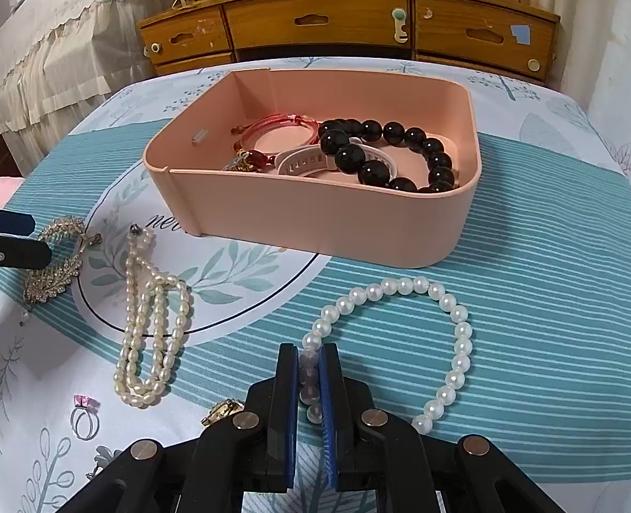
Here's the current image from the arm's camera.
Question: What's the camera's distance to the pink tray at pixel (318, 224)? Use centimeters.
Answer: 14.8

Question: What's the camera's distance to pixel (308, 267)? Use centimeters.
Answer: 16.1

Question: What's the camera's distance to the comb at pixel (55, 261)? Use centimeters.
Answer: 19.3

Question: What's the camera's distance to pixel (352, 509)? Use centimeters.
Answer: 9.2

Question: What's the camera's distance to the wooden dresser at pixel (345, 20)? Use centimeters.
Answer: 65.7

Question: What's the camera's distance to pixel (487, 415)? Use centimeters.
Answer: 10.7

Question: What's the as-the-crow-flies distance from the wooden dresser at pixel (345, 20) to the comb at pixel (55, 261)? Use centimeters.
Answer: 79.4

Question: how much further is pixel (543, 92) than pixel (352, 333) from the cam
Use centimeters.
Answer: 14.2

